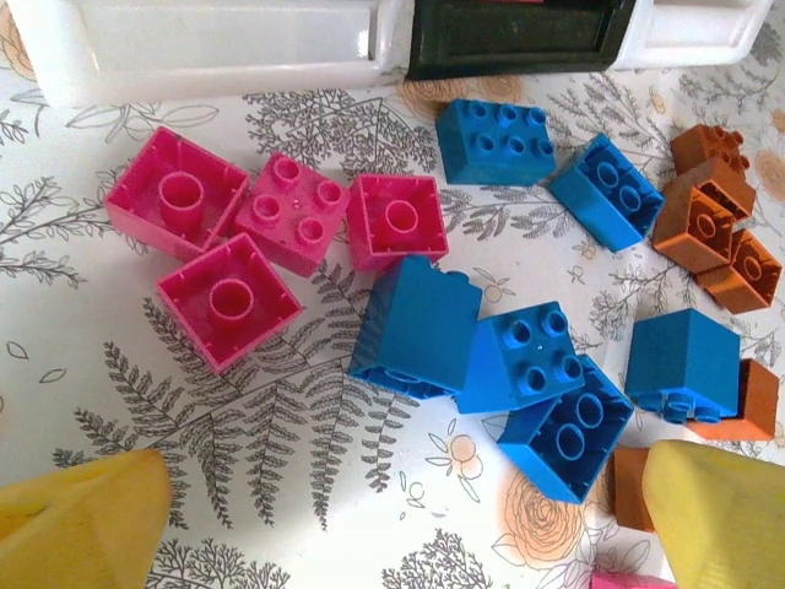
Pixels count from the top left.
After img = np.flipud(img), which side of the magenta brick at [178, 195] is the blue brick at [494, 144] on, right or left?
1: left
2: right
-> 2
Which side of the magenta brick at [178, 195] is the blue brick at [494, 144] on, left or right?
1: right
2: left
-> 1
